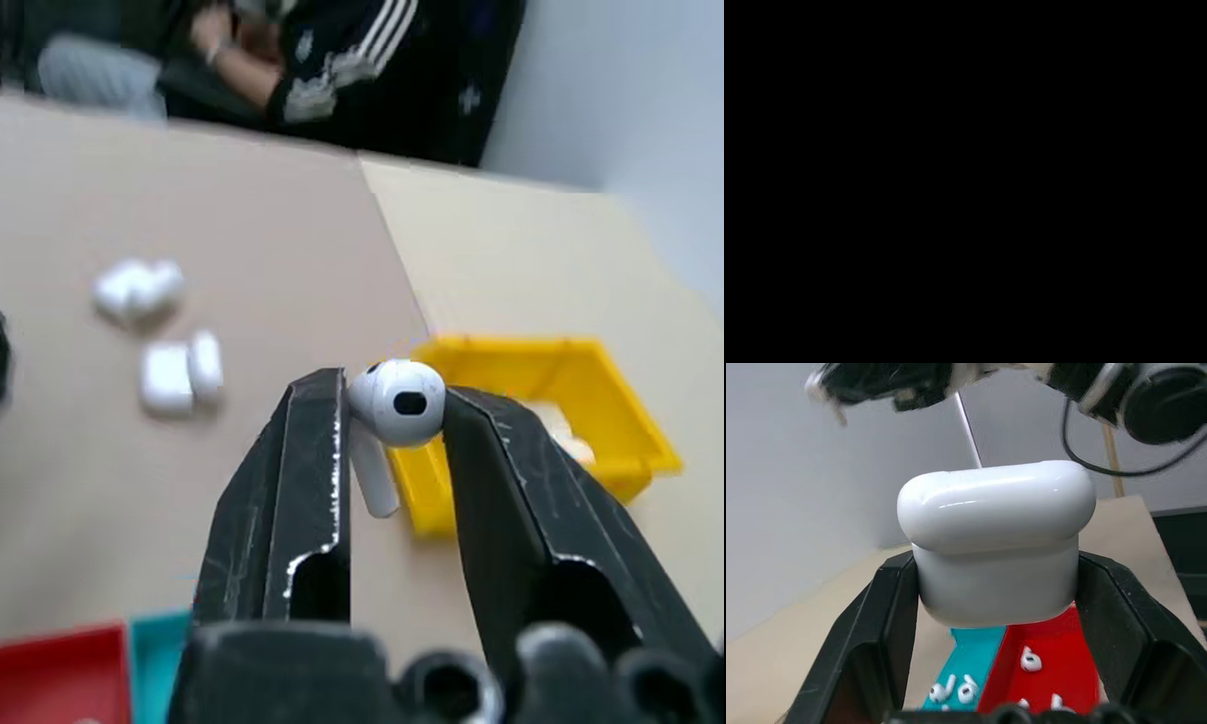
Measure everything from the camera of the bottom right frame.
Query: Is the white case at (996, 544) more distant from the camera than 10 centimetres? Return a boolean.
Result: False
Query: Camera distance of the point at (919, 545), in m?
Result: ~0.079 metres.
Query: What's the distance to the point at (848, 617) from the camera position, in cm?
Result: ~6.6 centimetres.
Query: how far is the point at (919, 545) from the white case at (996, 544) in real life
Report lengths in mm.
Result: ~20 millimetres.
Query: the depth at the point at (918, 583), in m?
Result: ~0.091 metres.
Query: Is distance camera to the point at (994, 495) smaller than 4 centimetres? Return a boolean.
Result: False
